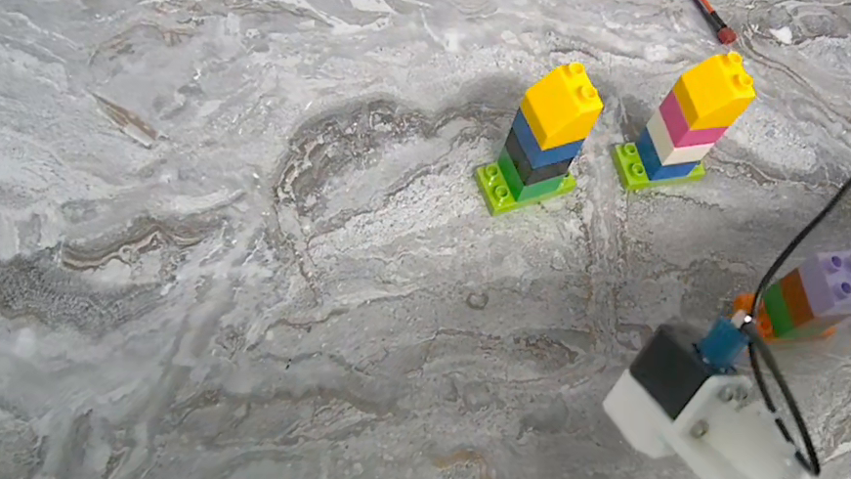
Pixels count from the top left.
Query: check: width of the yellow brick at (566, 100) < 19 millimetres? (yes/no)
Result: no
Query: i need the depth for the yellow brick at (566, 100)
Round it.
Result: It's 0.37 metres away.
